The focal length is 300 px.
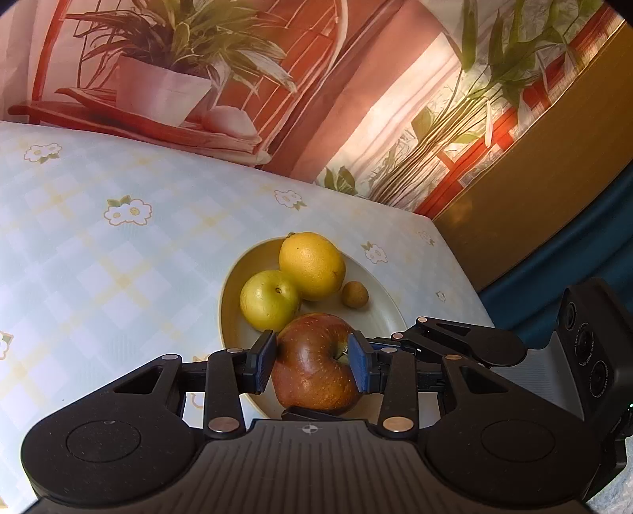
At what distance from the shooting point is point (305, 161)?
18.68 inches

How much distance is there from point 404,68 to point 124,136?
16.28 inches

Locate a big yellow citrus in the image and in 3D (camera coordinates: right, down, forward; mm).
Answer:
[312,265], at (1, -2, 226)

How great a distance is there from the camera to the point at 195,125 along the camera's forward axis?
346 mm

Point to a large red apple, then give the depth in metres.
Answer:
[312,367], 0.129 metres

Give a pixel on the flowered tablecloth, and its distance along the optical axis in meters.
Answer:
(99, 253), 0.173 meters

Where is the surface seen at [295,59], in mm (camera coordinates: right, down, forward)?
(-21, -266, 309)

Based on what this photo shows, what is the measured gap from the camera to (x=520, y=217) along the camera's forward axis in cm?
62.3

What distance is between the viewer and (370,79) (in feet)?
1.181

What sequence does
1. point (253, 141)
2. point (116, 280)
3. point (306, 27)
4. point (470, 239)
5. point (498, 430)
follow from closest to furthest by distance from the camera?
point (498, 430)
point (116, 280)
point (306, 27)
point (253, 141)
point (470, 239)

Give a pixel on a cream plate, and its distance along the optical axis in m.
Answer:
(387, 312), 0.281 m

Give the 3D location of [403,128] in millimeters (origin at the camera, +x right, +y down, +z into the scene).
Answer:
(162, -244, 460)

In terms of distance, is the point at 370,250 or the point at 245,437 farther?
the point at 370,250

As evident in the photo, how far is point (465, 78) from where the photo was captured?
377 mm

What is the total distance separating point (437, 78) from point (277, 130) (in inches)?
10.88

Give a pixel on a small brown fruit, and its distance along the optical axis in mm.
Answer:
(355,294), 268 mm

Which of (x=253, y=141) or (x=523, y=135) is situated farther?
(x=523, y=135)

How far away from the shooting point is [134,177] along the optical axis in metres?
0.231

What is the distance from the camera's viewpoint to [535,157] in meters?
0.516

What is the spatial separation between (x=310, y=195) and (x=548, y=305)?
0.676 m

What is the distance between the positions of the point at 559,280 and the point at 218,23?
2.888 feet

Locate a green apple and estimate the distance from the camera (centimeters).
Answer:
(269,300), 18.6 centimeters

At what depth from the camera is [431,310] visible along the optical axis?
0.365m
